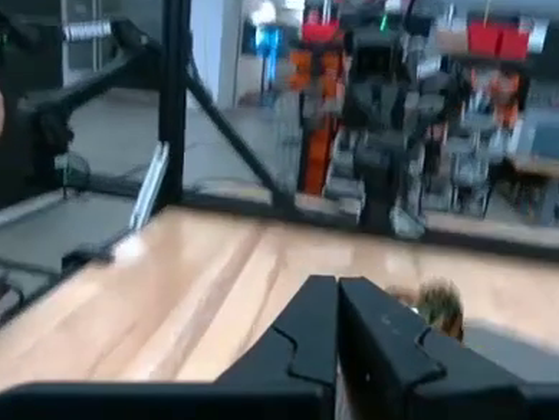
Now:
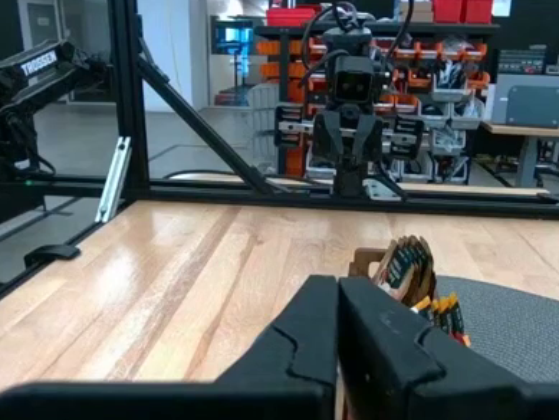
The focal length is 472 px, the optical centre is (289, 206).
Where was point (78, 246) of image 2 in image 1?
[113, 251]
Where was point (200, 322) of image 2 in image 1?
[229, 344]
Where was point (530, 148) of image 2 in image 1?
[552, 187]
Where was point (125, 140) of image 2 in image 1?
[164, 147]
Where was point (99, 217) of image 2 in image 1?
[133, 222]
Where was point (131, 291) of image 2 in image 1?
[164, 303]
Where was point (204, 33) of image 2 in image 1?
[236, 34]
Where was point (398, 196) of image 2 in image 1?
[423, 231]
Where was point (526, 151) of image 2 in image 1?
[547, 190]
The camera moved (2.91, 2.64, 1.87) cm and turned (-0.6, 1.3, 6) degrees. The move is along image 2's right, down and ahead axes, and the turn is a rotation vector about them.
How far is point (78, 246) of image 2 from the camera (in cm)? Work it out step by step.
In image 1: (113, 251)
Lens distortion: small
Corrected for the turn = (113, 251) rotated by (0.6, -1.3, -6) degrees = (106, 265)
Shift in x = 106 - 78 = 28 px
Pixels from centre = 106 - 289 = -183 px
Depth = (focal length * move right - pixels from centre * move ahead) / shift = (472 * 2.91 - (-183) * 1.87) / 28 = (1373.52 - (-342.21)) / 28 = 1715.73 / 28 = 61.3 cm
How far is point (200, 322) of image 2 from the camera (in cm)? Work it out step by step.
In image 1: (229, 344)
Lens distortion: small
Corrected for the turn = (229, 344) rotated by (0.6, -1.3, -6) degrees = (233, 345)
Shift in x = 233 - 200 = 33 px
Pixels from centre = 233 - 289 = -56 px
Depth = (focal length * move right - pixels from centre * move ahead) / shift = (472 * 2.91 - (-56) * 1.87) / 33 = (1373.52 - (-104.72)) / 33 = 1478.24 / 33 = 44.8 cm
